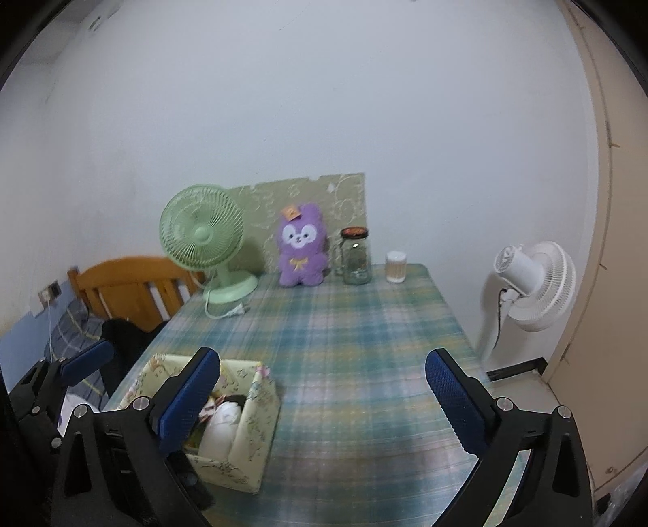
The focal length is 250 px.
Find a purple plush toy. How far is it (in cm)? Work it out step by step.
Position in the image: (300, 236)
Endpoints: (300, 205), (304, 284)
Size in pixels = √((304 − 300)² + (284 − 205)²) = 79 px
Real size ≈ 22.6 cm
Depth = focal length × real size / size in pixels = 250 × 22.6 / 79 = 71.5 cm
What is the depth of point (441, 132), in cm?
57.5
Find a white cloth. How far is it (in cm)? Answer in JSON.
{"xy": [221, 429], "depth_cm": 24.3}
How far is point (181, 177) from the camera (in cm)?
67.7
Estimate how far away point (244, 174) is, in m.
0.674
